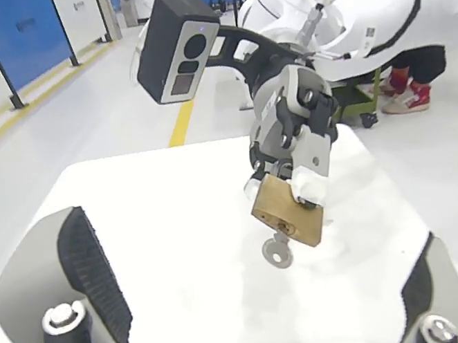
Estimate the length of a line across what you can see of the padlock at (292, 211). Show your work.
Physical size ≈ 4.5 cm
Opposite edges: (258, 193), (322, 228)
Apparent size = sqrt((322 - 258)^2 + (228 - 193)^2) = 73 px
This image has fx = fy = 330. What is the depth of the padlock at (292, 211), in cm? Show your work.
Distance from the camera = focal length * physical size / apparent size = 330 * 4.5 / 73 = 20.3 cm
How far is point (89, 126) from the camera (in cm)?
242.9
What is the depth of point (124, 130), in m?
2.313
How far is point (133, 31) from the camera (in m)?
4.767
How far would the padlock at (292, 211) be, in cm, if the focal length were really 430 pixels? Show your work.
Distance from the camera = focal length * physical size / apparent size = 430 * 4.5 / 73 = 26.5 cm
